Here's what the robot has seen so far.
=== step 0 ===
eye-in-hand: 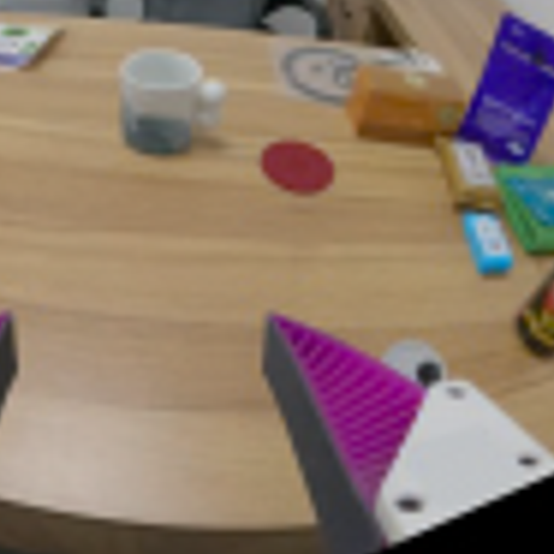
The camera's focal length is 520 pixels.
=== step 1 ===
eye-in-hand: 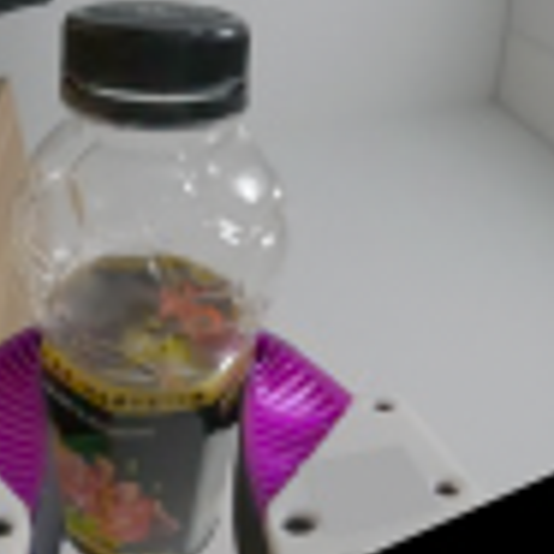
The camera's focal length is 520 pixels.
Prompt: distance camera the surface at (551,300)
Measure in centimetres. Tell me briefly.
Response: It's about 127.1 cm away.

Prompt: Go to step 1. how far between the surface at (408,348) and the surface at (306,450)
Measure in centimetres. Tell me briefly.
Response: I get 113.3 cm.

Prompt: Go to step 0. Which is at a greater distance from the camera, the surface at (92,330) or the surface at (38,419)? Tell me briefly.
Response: That's the surface at (92,330).

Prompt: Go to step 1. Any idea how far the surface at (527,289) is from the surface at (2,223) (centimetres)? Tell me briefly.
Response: About 130.3 cm.

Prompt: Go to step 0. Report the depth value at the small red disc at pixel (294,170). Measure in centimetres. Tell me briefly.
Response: Maybe 60.5 cm.

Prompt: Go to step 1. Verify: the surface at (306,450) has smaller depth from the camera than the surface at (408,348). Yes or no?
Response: yes

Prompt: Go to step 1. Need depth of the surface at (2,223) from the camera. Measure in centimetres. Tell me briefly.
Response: Its depth is about 96.3 cm.

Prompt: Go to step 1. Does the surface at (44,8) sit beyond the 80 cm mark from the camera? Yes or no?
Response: yes

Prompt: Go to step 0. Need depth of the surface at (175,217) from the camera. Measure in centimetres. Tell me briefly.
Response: The depth is 52.3 cm.

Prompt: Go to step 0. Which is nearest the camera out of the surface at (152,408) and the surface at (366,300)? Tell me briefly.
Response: Looks like the surface at (152,408).

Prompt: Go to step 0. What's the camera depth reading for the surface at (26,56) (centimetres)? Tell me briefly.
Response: It's roughly 64.3 cm from the lens.

